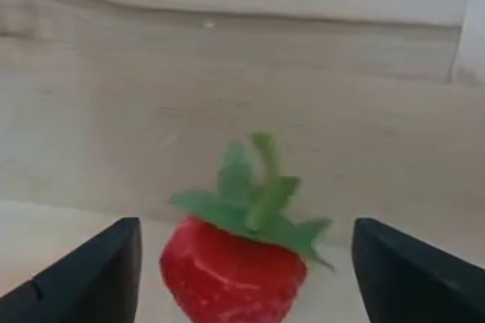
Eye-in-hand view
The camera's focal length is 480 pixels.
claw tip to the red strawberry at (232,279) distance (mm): 12
